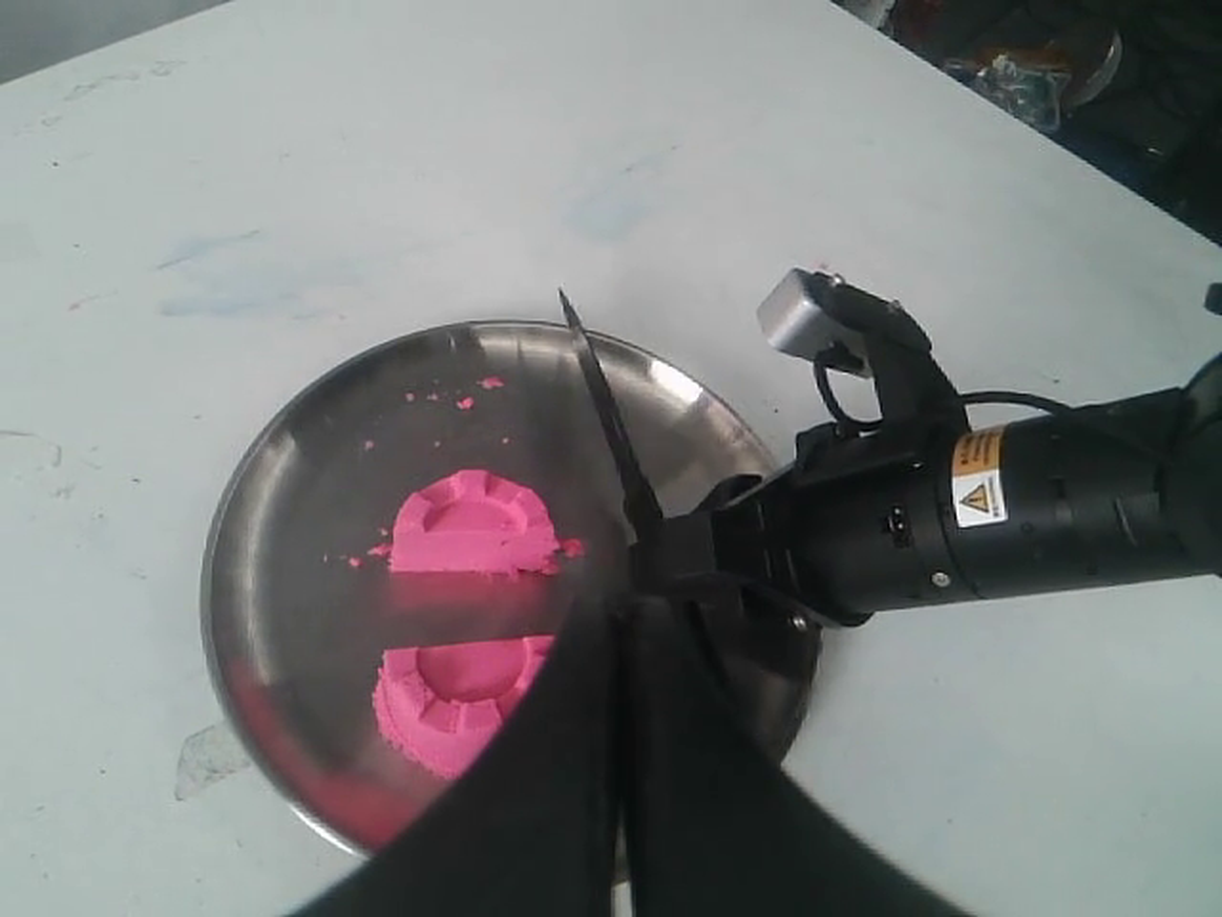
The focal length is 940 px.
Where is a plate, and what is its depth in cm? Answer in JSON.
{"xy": [302, 610], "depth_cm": 38.9}
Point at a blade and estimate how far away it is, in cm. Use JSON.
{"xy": [638, 488], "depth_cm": 41.3}
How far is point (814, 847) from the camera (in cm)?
6.7
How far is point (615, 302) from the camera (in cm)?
52.5
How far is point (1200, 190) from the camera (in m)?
1.17
